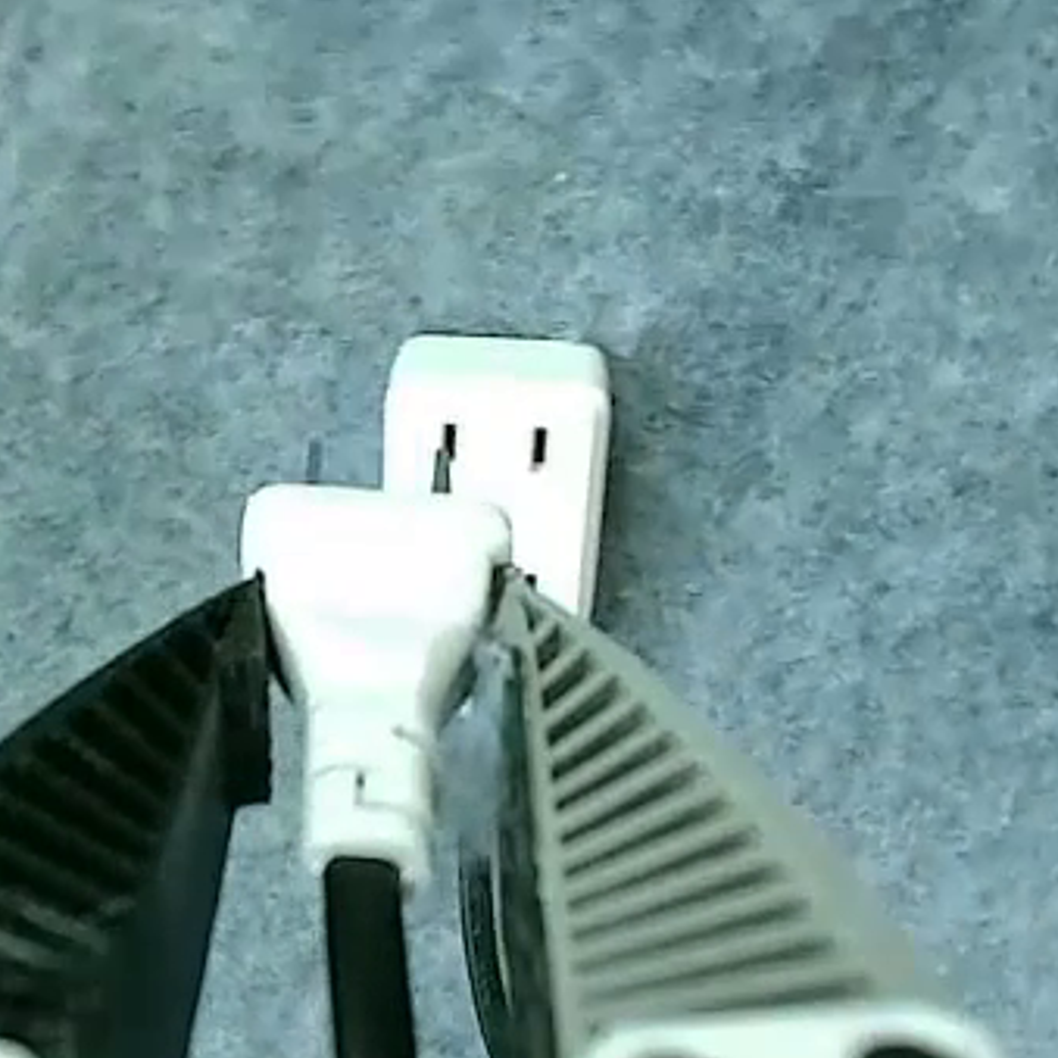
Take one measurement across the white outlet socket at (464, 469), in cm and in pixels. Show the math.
True size ≈ 2.9 cm
Edge pixels: (386, 463), (604, 480)
Apparent size = √((604 − 386)² + (480 − 463)²) = 219 px
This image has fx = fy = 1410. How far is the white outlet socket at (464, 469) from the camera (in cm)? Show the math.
Distance from the camera = focal length × true size / apparent size = 1410 × 2.9 / 219 = 18.7 cm
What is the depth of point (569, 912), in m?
0.090
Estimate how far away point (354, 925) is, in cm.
10.9
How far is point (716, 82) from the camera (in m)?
0.185
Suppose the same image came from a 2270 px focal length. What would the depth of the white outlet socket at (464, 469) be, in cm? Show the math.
Distance from the camera = focal length × true size / apparent size = 2270 × 2.9 / 219 = 30.1 cm
